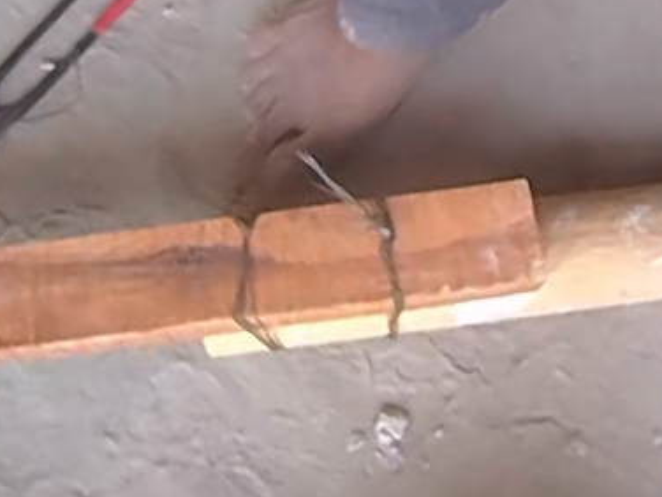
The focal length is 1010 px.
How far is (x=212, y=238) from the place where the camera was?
0.518 metres

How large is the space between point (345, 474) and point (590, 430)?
14.0 centimetres

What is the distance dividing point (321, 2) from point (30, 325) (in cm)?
25.8

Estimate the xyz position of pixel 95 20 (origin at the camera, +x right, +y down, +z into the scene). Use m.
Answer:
(-0.151, -0.147, 0.639)

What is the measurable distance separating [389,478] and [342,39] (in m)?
0.255

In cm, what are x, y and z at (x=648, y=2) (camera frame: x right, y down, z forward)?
(20.7, -16.0, 64.6)

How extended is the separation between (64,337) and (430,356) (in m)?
0.209

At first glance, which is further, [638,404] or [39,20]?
[39,20]

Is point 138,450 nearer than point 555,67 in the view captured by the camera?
Yes

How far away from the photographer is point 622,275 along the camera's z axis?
0.548 m

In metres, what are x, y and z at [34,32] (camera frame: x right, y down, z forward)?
(-0.193, -0.141, 0.648)

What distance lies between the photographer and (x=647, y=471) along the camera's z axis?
58.0 centimetres

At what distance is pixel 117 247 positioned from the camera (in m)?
0.515

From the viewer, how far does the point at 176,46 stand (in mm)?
627

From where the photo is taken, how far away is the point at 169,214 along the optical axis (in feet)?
1.953

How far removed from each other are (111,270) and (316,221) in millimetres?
105

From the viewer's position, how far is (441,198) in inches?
20.38

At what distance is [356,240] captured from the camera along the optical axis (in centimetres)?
51.5

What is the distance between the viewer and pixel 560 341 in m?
0.595
